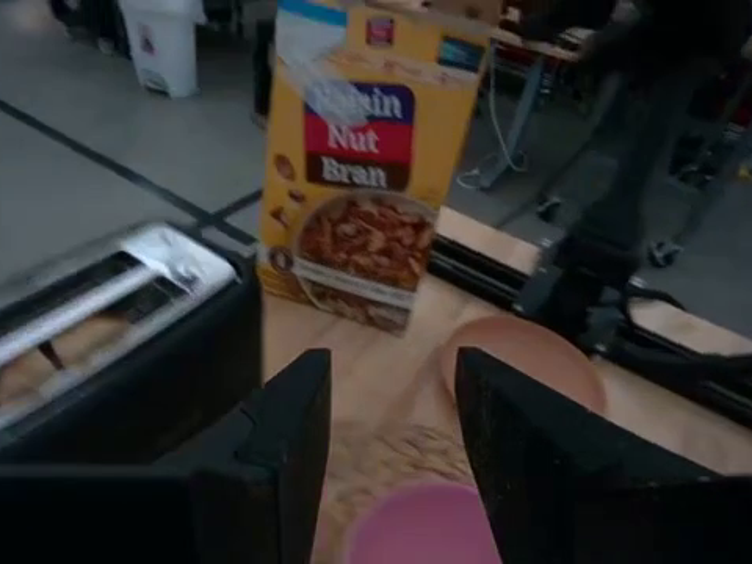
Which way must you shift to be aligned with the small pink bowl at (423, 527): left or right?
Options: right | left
right
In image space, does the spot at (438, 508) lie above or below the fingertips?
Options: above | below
below
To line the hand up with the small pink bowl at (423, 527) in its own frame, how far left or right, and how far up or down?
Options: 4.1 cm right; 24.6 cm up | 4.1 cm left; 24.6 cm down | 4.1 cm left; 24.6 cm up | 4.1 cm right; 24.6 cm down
4.1 cm right; 24.6 cm down
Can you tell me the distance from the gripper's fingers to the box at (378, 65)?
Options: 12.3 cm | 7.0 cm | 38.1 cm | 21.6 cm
38.1 cm
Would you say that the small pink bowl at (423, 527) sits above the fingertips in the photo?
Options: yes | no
no
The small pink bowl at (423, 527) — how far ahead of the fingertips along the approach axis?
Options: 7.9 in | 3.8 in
7.9 in
